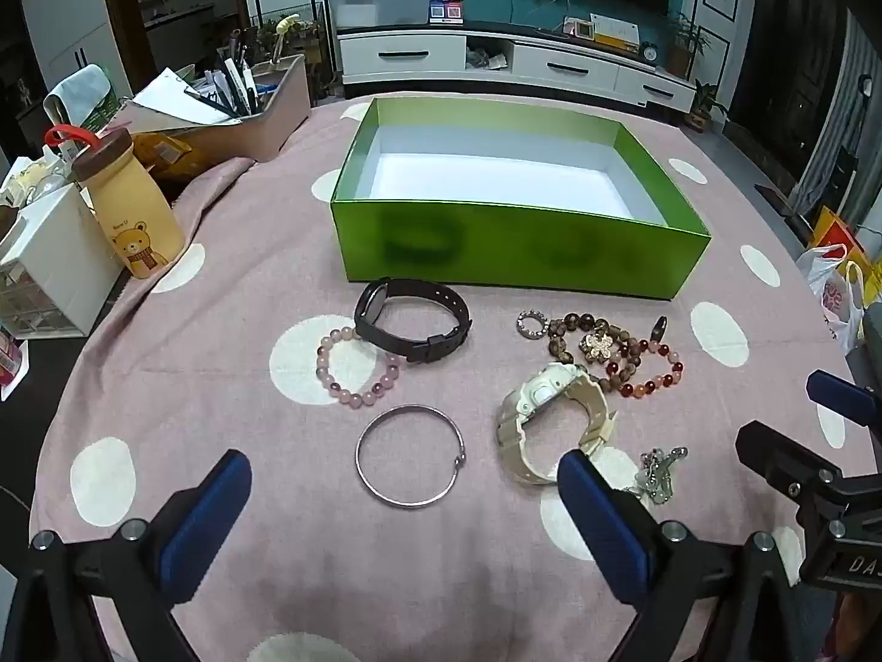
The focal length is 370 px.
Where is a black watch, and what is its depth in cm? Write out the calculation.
Location: (427, 350)
Edge pixels: (362, 292), (463, 341)
Span in the image = sqrt((463 - 362)^2 + (341 - 292)^2) = 112 px
Physical span: about 6.9 cm
Depth = focal length * physical span / span in the image = 370 * 6.9 / 112 = 22.8 cm
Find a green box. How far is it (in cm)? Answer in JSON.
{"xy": [448, 188], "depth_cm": 33.9}
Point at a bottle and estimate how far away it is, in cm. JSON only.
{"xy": [138, 221], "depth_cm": 25.6}
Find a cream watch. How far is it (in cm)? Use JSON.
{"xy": [555, 380], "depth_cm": 18.0}
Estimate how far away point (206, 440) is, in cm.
20.9
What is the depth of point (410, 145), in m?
0.371
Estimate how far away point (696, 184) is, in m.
0.374
